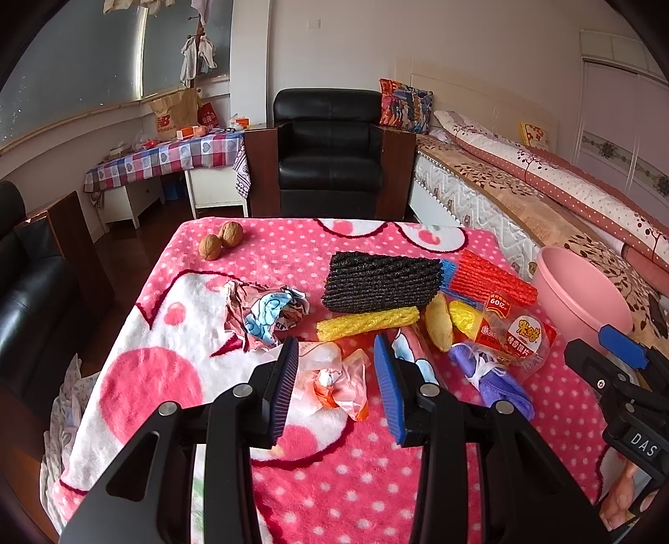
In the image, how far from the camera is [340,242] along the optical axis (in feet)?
1.169

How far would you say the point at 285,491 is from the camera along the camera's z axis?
4.75 inches

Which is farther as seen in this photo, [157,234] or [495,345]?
[157,234]

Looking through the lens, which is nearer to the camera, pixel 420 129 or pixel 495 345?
pixel 495 345

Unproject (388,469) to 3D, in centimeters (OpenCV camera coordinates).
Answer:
(3.6, 13.2, 13.7)

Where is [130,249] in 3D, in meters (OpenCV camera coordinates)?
(-1.281, -0.166, 1.224)

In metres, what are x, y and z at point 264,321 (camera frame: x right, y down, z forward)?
(-0.060, 0.038, 0.207)

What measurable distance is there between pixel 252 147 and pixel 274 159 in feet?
0.437

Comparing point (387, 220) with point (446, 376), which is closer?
point (446, 376)

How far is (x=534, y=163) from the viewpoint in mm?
706

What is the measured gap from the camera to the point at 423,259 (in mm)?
207

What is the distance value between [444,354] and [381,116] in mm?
1736

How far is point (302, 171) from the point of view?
1.266 metres

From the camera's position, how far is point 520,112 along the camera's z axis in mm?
1481

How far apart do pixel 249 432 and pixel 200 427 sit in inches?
0.65

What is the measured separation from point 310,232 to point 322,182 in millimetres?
1025

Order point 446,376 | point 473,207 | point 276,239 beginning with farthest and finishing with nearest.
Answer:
point 473,207 → point 276,239 → point 446,376

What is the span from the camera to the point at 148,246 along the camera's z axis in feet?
4.109

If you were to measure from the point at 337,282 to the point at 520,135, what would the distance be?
2.489 m

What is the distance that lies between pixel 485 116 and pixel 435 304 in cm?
216.3

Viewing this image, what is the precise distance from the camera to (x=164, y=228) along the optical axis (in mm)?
1412

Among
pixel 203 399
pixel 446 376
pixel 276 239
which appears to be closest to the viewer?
pixel 203 399

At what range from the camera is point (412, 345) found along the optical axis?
7.74 inches
